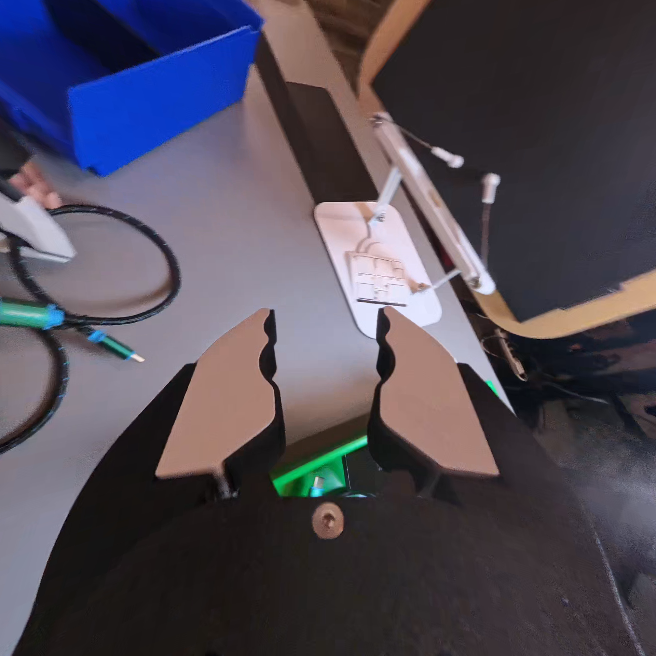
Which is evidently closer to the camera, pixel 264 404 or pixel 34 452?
pixel 264 404

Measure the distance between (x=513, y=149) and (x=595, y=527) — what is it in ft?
7.07

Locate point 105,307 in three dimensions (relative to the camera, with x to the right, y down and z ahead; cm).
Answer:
(-22.0, -2.0, 27.2)

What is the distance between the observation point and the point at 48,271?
0.26m

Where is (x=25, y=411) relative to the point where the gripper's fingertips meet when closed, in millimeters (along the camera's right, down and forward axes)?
(-248, 77, 81)

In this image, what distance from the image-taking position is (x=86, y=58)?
345mm

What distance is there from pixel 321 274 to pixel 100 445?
29.8 cm

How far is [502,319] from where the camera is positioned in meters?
0.27

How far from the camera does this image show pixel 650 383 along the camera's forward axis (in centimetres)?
103.9

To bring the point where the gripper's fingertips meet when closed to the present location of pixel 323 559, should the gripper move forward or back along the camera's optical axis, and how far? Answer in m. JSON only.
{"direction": "back", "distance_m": 0.099}

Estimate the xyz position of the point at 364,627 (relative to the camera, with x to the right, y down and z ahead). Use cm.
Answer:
(0.5, 4.2, 3.8)

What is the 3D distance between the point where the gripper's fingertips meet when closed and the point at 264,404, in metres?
0.08

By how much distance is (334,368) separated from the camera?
349mm

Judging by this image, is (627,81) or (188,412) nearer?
(188,412)

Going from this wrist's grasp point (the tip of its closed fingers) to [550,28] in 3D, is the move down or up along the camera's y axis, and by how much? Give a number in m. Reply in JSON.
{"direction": "up", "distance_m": 0.209}

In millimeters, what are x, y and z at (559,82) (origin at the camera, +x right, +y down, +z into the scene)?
(171, -182, 204)

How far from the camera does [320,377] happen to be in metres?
0.34

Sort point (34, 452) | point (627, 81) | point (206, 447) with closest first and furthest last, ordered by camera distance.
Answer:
point (206, 447), point (627, 81), point (34, 452)

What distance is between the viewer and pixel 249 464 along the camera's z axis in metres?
0.07

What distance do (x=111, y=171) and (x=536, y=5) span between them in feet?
1.36

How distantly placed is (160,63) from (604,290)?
0.45m

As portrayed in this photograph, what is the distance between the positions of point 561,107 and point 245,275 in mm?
325

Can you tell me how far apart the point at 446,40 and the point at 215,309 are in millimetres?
333

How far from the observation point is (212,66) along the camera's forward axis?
33.1 centimetres

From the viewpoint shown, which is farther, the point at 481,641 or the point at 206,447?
the point at 206,447

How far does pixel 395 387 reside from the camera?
0.08m

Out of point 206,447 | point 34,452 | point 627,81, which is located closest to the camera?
point 206,447
